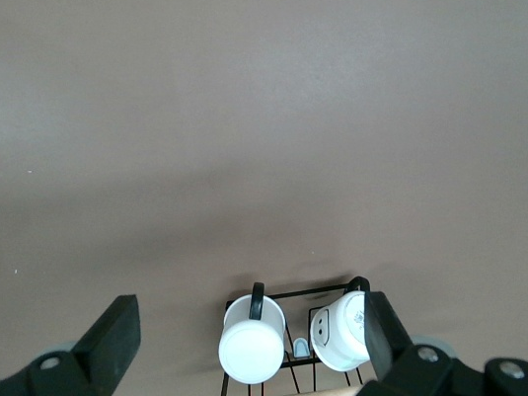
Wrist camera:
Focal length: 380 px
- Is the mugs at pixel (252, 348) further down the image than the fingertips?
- Yes.
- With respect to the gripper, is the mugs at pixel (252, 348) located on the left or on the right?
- Relative to the end effector, the mugs at pixel (252, 348) falls on the left.
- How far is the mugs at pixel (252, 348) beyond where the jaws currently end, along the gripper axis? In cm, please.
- Along the tool axis, the mugs at pixel (252, 348) sits beyond the tool tip by 30.8 cm.
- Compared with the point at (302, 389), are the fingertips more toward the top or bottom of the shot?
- The fingertips are nearer the top of the shot than the point at (302, 389).
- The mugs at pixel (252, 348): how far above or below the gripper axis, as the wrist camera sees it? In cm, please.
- Looking through the wrist camera, the vertical separation between the gripper's forward line and the mugs at pixel (252, 348) is 22.1 cm down.
